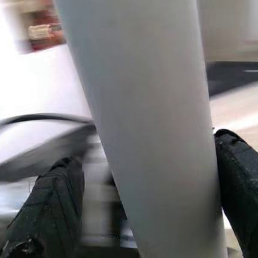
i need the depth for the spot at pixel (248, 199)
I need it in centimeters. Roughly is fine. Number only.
7
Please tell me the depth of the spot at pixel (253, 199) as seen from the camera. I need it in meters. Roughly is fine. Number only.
0.06
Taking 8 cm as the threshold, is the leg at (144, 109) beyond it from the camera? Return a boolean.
False
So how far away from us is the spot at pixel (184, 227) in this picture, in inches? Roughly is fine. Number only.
3
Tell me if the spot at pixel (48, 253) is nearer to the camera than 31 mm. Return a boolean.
False
